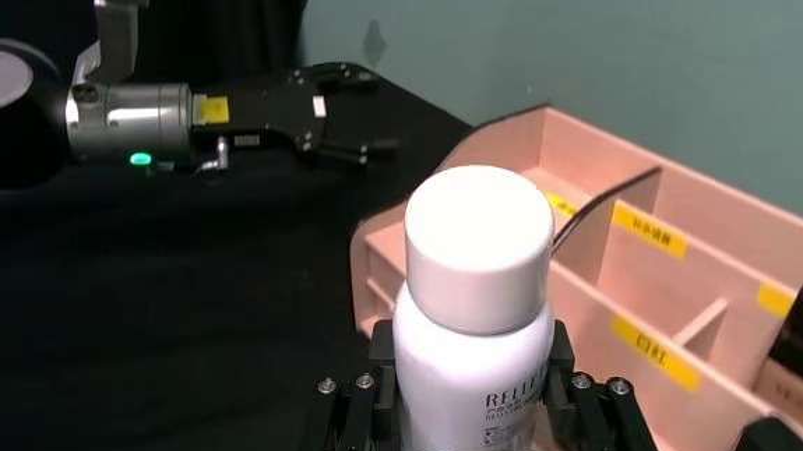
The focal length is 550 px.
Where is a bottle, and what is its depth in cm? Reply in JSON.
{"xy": [472, 313], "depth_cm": 11.8}
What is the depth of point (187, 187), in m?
0.572
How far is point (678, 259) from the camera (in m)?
0.320
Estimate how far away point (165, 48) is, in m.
0.948
